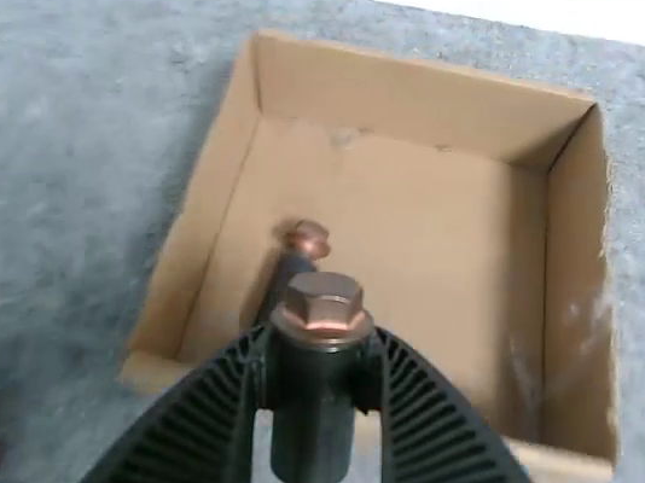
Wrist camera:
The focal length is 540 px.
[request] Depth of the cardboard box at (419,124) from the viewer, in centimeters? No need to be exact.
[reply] 27 centimeters, roughly.
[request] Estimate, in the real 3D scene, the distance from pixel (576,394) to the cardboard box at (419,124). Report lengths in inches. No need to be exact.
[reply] Estimated: 6 inches.
